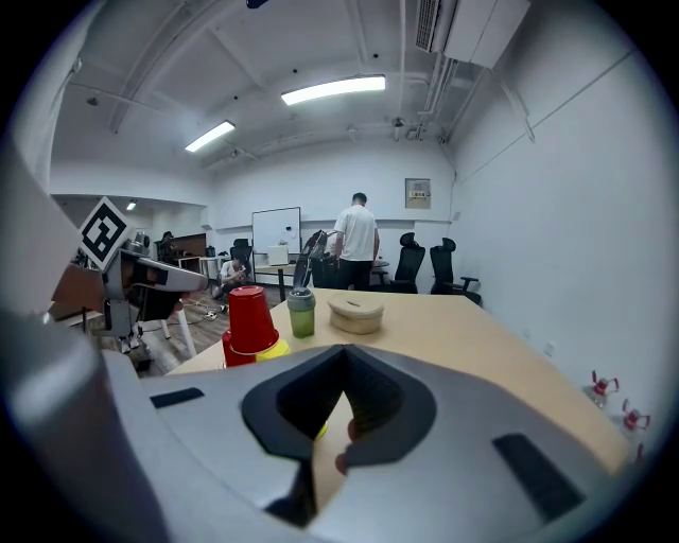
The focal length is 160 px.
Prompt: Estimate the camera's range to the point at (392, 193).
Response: Roughly 2602 mm from the viewpoint.

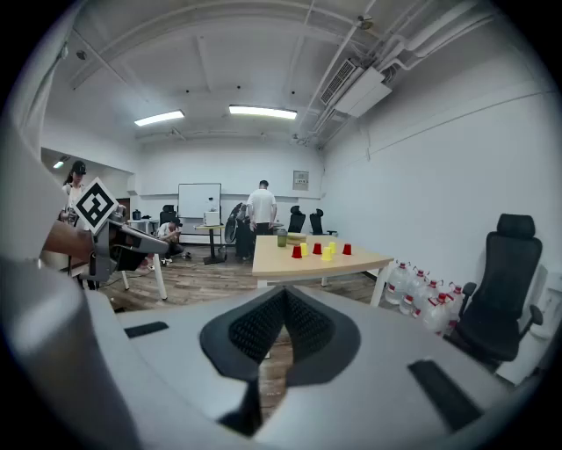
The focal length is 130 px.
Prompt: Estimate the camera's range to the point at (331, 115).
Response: Roughly 2223 mm from the viewpoint.

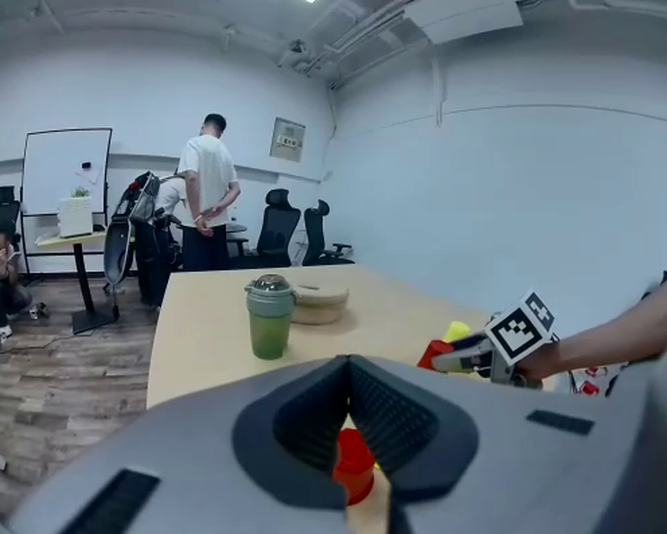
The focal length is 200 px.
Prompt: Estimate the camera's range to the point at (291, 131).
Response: Roughly 2437 mm from the viewpoint.

